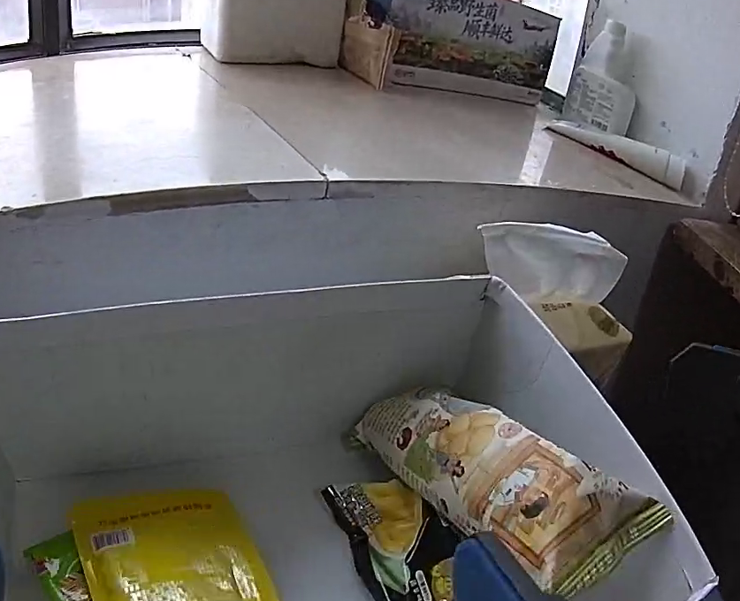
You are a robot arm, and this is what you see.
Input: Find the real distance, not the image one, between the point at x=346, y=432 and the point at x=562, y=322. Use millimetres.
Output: 172
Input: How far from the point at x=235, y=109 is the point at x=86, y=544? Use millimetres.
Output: 386
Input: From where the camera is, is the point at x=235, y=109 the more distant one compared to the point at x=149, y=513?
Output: Yep.
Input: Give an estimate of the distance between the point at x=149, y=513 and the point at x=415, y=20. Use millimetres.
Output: 632
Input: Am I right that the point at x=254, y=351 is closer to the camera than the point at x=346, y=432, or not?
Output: Yep.
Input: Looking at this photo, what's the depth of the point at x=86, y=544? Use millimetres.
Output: 213
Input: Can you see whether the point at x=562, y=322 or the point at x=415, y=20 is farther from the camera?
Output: point at x=415, y=20
